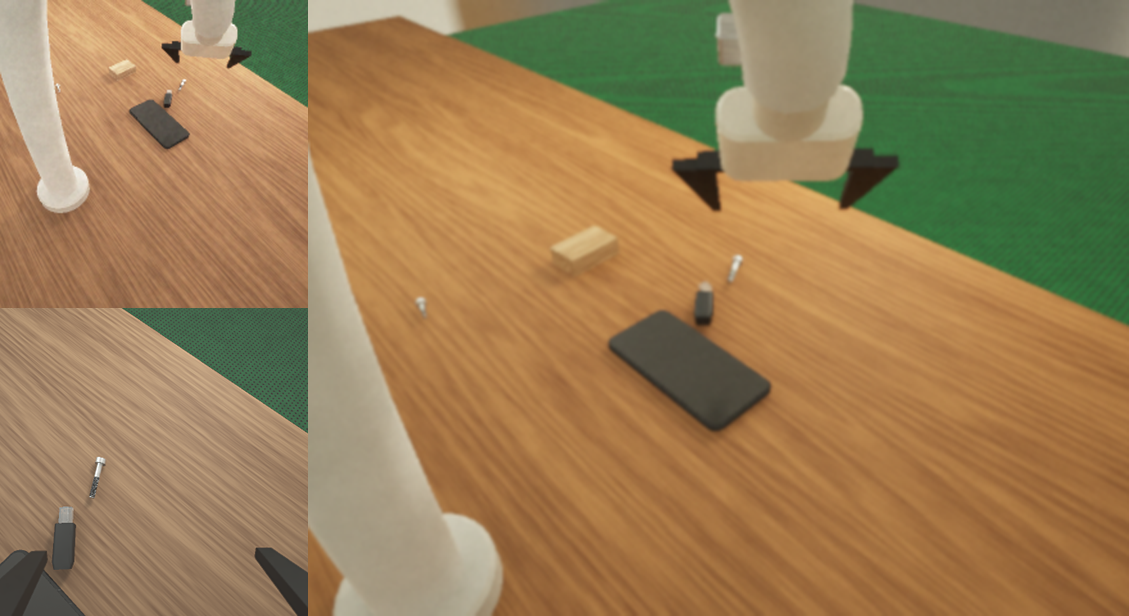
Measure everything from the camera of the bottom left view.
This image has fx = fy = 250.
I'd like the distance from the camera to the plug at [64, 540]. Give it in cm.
Depth: 20.9 cm.
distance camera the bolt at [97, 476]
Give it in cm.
Roughly 24.1 cm from the viewpoint.
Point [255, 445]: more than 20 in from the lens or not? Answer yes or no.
No.
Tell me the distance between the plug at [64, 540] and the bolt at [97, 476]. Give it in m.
It's about 0.066 m.
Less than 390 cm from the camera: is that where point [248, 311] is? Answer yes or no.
Yes.
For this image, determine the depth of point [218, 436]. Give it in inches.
Approximately 11.2 in.
